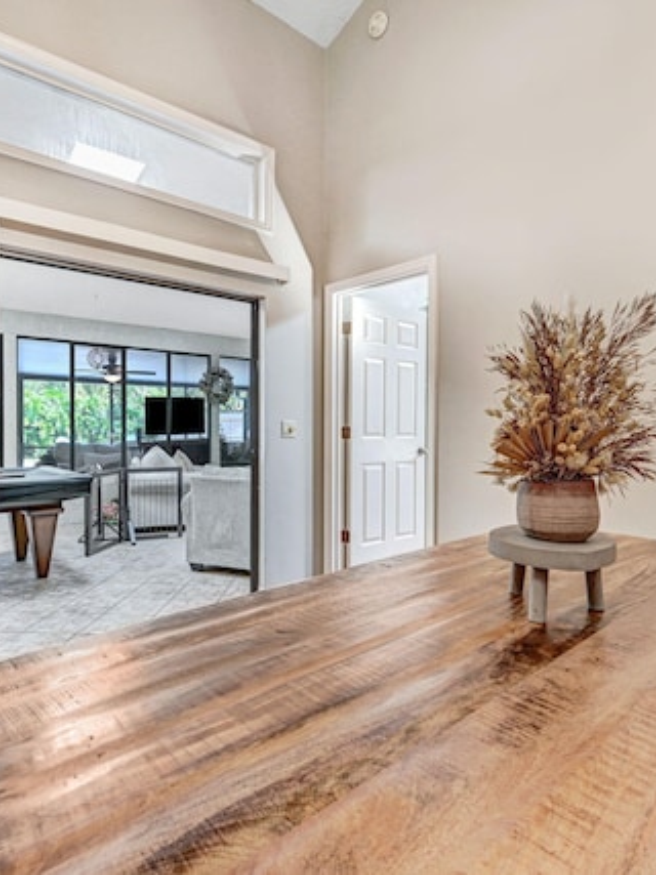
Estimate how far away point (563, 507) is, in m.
1.070
